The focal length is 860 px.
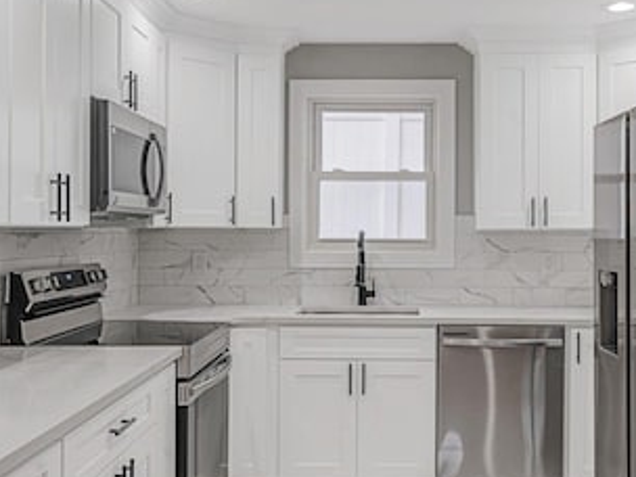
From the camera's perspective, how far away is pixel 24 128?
2562mm

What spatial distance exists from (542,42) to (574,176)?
72 centimetres

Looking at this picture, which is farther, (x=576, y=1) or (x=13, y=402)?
(x=576, y=1)

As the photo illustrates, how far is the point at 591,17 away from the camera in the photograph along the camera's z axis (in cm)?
410

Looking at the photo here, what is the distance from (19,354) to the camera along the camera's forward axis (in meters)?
3.03

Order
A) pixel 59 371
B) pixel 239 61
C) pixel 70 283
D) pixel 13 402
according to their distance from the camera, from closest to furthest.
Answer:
pixel 13 402
pixel 59 371
pixel 70 283
pixel 239 61

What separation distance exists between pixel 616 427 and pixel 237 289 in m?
2.43

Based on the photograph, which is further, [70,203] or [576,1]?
[576,1]

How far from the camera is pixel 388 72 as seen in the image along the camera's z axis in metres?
4.84

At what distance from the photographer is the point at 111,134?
3.21 metres

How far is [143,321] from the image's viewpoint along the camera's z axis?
4.06m

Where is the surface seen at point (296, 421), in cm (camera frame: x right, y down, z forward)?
(-10, 89, 426)

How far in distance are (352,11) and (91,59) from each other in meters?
1.41

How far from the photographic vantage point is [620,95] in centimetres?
426

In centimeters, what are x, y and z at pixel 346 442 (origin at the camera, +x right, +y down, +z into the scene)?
(14, 99, 423)

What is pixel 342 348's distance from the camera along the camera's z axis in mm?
4212

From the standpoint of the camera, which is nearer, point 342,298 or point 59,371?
point 59,371

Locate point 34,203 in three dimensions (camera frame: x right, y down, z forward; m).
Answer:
(-0.84, -0.10, 2.68)

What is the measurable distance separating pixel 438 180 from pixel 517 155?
0.54 meters

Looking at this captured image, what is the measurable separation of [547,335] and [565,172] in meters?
0.89

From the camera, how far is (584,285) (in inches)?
184

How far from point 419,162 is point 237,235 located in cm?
111

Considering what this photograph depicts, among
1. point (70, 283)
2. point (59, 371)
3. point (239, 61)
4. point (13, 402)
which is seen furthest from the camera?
point (239, 61)
